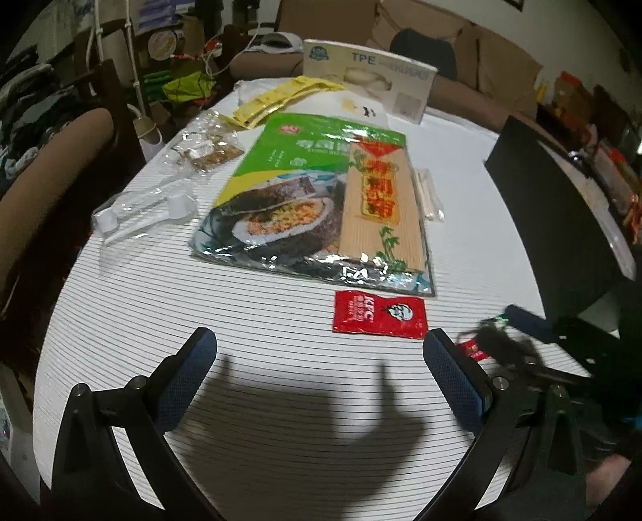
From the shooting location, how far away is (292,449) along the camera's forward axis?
123 millimetres

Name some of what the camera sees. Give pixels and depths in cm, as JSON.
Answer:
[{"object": "TPE box", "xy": [368, 83], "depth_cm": 38.5}]

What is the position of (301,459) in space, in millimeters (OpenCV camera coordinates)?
(-11, 127, 119)

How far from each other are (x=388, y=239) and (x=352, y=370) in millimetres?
117

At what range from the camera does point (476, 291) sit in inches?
7.98

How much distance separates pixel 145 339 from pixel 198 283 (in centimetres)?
6.5

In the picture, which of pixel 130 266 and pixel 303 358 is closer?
pixel 303 358

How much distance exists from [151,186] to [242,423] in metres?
0.28

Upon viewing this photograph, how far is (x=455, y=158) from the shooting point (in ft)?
1.15

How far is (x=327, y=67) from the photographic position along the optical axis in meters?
0.38

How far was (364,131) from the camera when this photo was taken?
0.33 m

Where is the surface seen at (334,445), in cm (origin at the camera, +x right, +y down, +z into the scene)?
(1.0, 11.9, 12.6)

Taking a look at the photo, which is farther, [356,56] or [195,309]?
[356,56]

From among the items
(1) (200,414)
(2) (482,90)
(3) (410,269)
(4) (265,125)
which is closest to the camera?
(1) (200,414)

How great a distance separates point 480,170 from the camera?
343mm

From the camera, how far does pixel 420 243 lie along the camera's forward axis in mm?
218

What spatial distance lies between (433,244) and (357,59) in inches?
14.79

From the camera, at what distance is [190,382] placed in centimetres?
7.8
